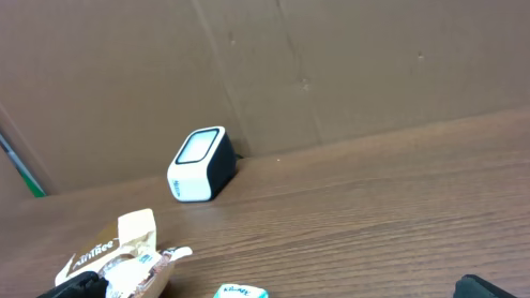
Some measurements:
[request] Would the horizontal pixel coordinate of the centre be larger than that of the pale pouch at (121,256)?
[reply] yes
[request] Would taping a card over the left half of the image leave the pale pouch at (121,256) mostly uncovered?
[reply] no
